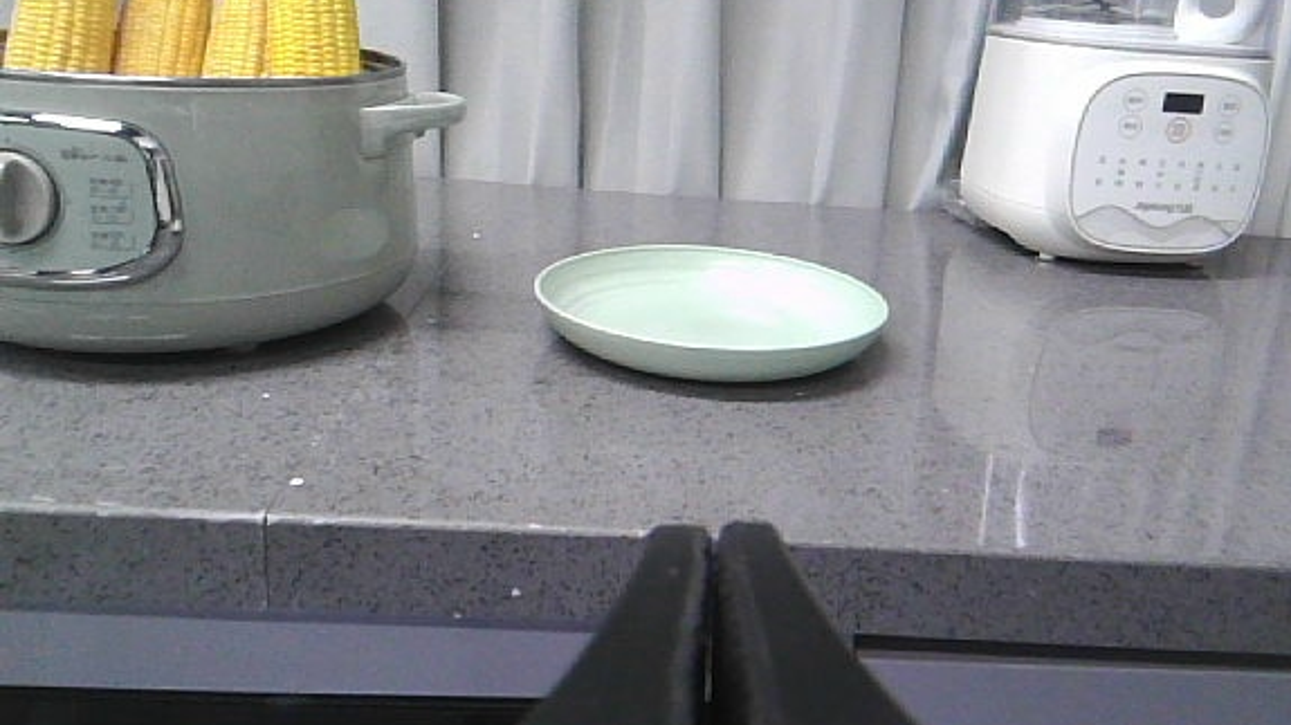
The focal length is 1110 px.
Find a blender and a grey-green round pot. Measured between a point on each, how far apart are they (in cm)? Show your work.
Blender: at (1119, 122), depth ≈ 80.5 cm
Grey-green round pot: at (182, 212), depth ≈ 49.1 cm
Offset in the image plane ≈ 53.2 cm
Depth offset = 80.5 − 49.1 = 31.4 cm
Total distance = √(offset in the image plane² + depth offset²) = √(53.2² + 31.4²) = 61.8 cm
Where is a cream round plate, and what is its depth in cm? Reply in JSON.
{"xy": [665, 308], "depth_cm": 65.9}
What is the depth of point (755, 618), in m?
0.094
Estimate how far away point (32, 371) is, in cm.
51.3
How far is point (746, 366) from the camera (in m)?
0.540
